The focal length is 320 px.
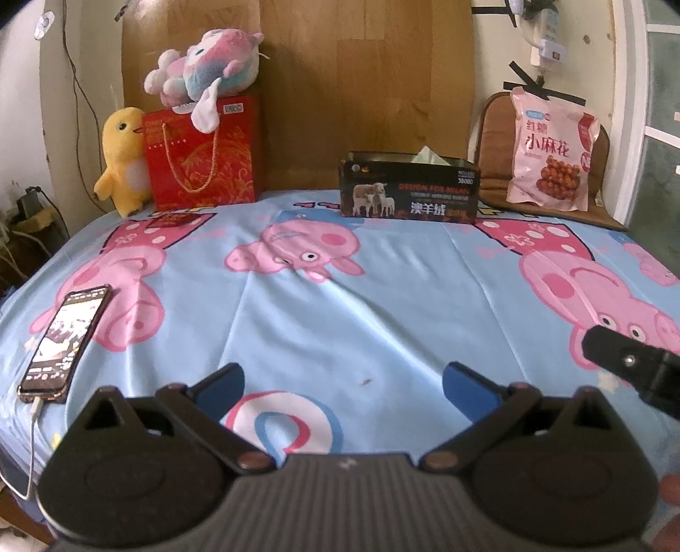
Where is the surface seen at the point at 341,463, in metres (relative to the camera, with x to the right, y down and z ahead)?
(-0.001, 0.035, 0.058)

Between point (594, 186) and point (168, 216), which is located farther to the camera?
point (594, 186)

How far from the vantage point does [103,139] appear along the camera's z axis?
0.409 m

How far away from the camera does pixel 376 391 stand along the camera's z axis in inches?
7.77

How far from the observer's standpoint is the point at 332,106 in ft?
1.696

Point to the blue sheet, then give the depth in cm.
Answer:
(340, 309), 26.1 cm

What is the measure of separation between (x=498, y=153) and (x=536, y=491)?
25.74 inches

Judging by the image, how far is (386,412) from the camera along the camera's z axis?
0.184m

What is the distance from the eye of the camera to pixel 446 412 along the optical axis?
0.595 ft

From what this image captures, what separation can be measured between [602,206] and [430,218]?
536 mm

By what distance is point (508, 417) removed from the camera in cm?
7.0

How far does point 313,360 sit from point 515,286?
21.5 centimetres

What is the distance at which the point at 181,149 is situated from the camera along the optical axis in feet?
1.453

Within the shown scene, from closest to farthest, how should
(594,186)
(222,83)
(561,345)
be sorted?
(561,345) < (222,83) < (594,186)

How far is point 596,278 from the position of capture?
302mm

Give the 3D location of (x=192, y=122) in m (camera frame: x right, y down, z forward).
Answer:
(-0.253, -0.276, 0.418)

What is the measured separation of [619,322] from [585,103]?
577mm

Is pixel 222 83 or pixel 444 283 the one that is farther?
pixel 222 83
